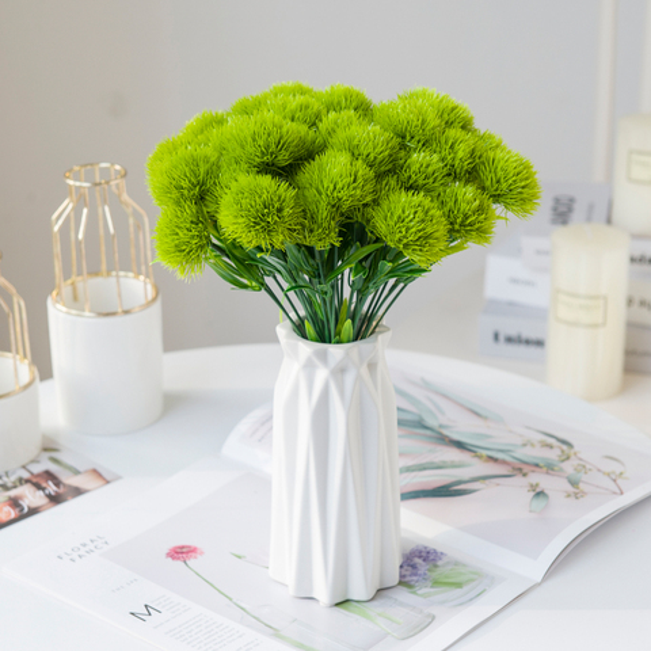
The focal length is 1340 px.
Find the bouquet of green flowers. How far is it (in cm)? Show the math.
Pixel: (332, 197)
Edges: (162, 210), (536, 183)
Size in the image = √((536 - 162)² + (210 - 183)²) = 375 px
Physical size ≈ 23.7 cm
Depth = focal length × physical size / size in the image = 1340 × 23.7 / 375 = 84.7 cm
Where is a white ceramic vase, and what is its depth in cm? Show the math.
Pixel: (334, 469)
Edges: (334, 345), (337, 602)
Size in the image = √((337 - 334)² + (602 - 345)²) = 257 px
Physical size ≈ 17.5 cm
Depth = focal length × physical size / size in the image = 1340 × 17.5 / 257 = 91.2 cm
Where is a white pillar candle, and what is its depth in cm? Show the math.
Pixel: (587, 309)
Edges: (585, 398), (592, 224)
Size in the image = √((592 - 585)² + (398 - 224)²) = 174 px
Physical size ≈ 17.6 cm
Depth = focal length × physical size / size in the image = 1340 × 17.6 / 174 = 135.5 cm
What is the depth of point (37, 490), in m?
1.097
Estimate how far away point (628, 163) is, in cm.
142.8
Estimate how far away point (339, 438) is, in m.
0.900
